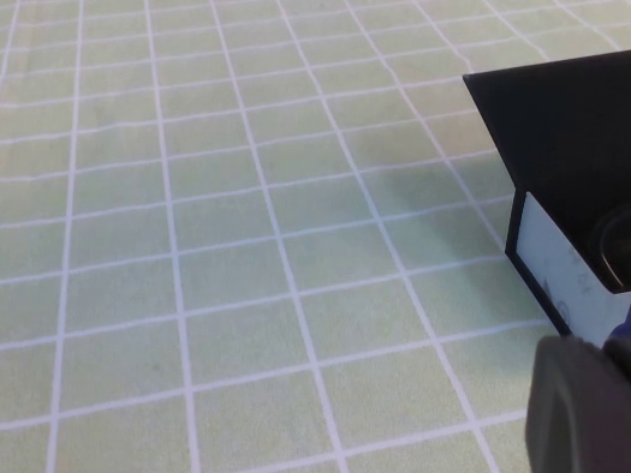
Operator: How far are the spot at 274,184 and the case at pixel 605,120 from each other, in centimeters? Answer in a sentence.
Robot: As the crow flies, the spot at 274,184 to the case at pixel 605,120 is 15.7 centimetres.
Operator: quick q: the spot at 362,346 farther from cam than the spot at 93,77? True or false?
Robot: False.
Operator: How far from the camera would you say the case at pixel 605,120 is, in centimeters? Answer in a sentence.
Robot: From the viewpoint of this photo, the case at pixel 605,120 is 29.1 centimetres away.
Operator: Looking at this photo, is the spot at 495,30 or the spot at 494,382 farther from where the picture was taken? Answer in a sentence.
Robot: Given the spot at 495,30 and the spot at 494,382, the farther one from the lens is the spot at 495,30.
